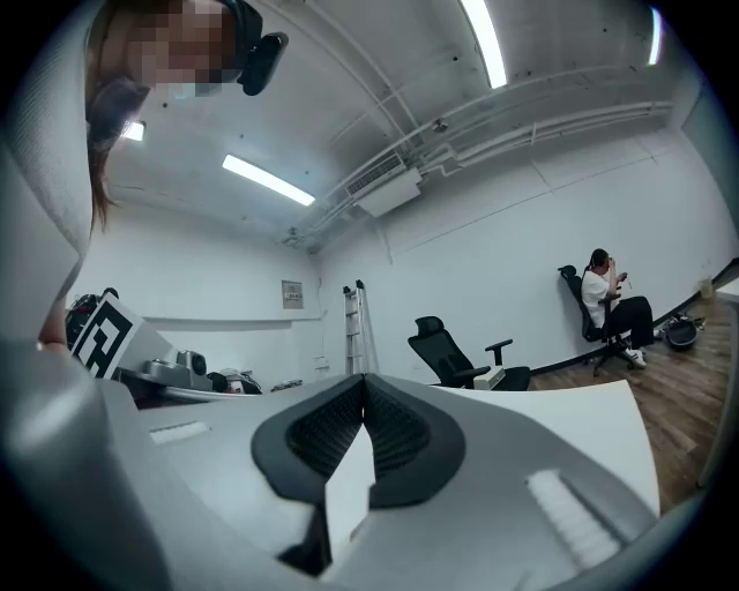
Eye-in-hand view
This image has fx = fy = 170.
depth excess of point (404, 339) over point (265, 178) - 0.84 meters
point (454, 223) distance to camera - 2.13 meters
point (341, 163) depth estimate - 2.16 meters
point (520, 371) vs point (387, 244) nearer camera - point (520, 371)
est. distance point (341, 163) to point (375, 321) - 2.42 meters
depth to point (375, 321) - 2.69 meters
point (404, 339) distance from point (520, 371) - 1.58 meters
